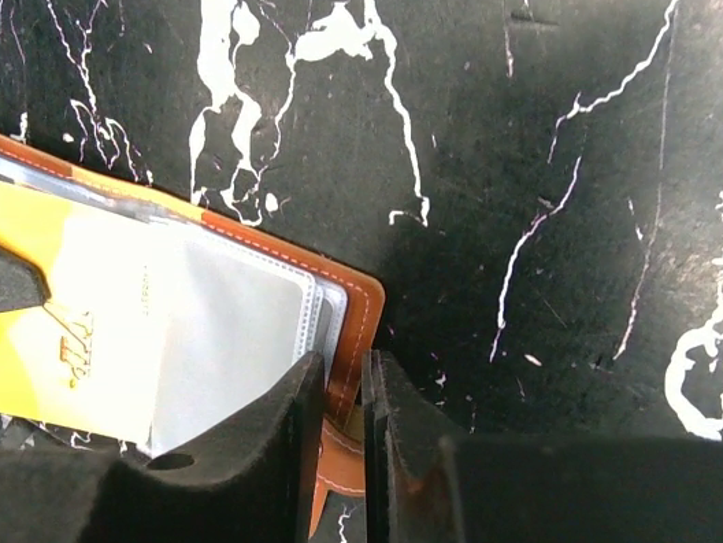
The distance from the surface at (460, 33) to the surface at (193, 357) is 0.115m.
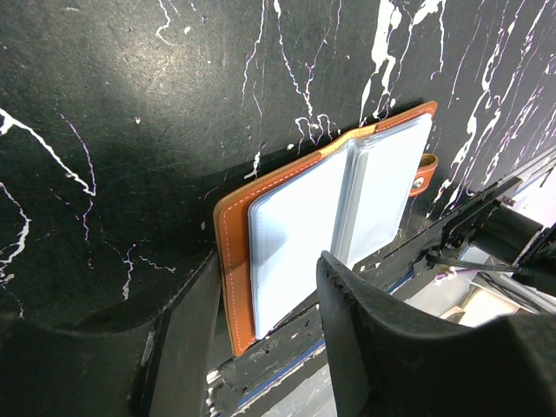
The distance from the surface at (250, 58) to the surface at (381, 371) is 0.100m.
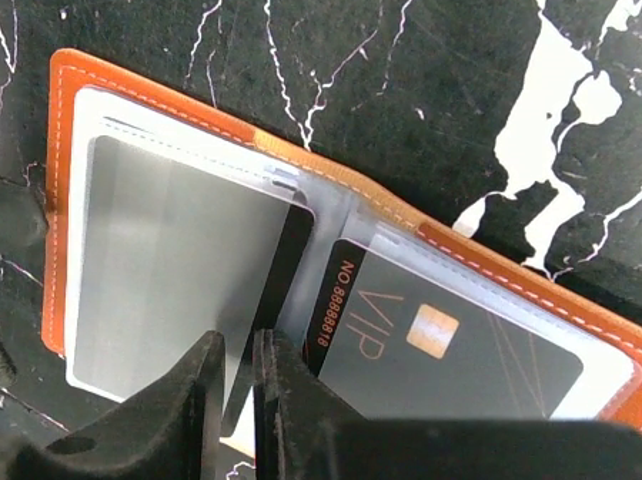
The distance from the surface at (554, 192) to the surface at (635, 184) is 0.013m.
